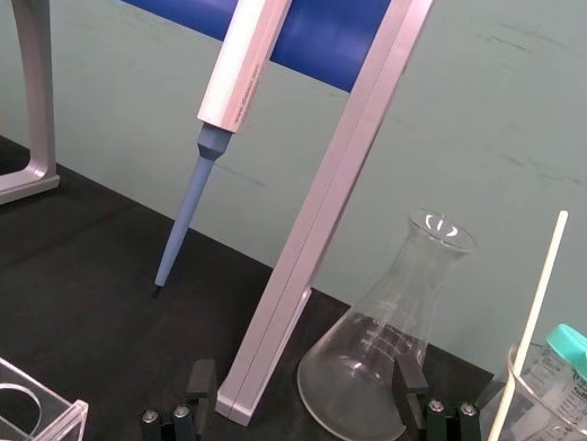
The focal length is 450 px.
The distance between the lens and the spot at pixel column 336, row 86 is 10.1in.
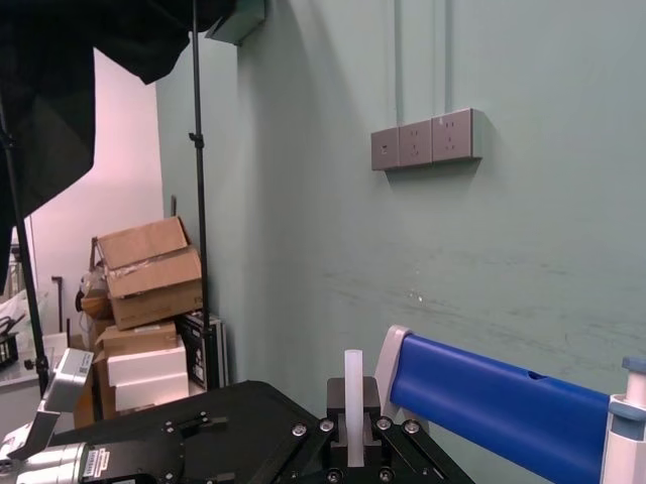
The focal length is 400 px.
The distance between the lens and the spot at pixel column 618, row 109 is 21.9in.
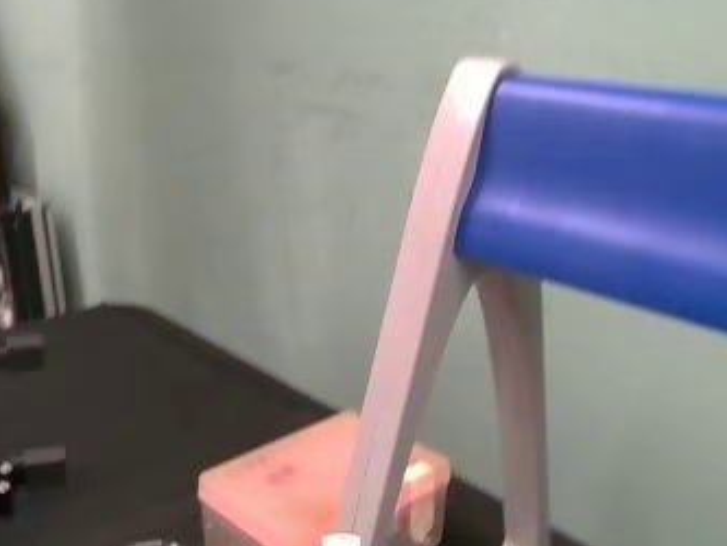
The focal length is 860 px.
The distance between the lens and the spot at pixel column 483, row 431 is 36.0in.
